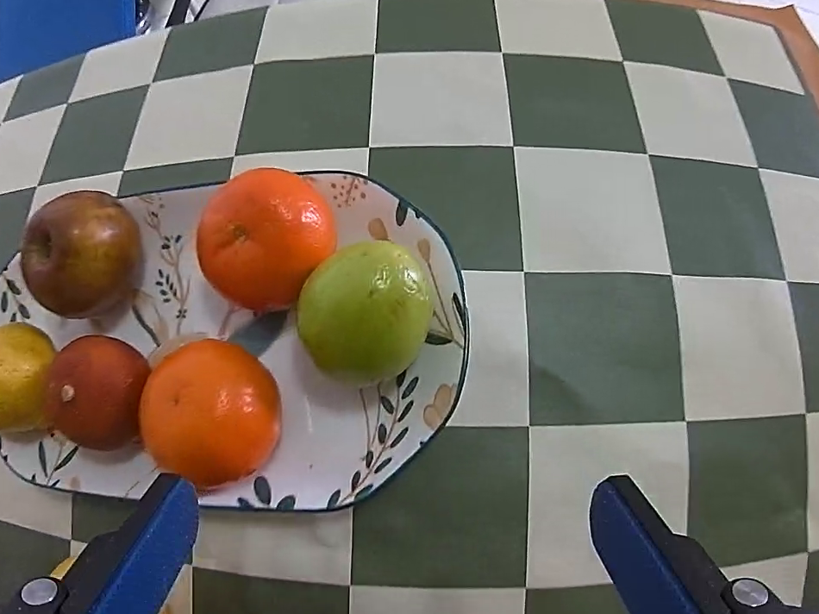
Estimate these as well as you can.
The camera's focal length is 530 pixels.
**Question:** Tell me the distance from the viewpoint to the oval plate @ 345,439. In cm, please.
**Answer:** 22.5 centimeters

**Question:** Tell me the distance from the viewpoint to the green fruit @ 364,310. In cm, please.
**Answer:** 19.4 centimeters

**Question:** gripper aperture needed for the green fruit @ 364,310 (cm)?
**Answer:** 5.0 centimeters

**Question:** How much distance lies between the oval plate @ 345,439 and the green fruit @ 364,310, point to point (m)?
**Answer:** 0.062 meters

